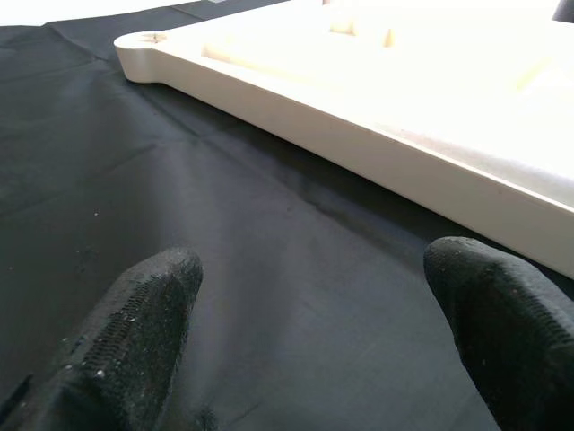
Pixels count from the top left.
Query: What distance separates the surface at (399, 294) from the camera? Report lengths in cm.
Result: 18.4 cm
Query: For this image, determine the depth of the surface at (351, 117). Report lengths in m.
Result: 0.241 m
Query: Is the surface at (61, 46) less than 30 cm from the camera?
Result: nope
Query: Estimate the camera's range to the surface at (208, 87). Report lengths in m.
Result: 0.323 m
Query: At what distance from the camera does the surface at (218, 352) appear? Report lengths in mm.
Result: 159 mm
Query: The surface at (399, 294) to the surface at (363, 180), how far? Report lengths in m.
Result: 0.096 m
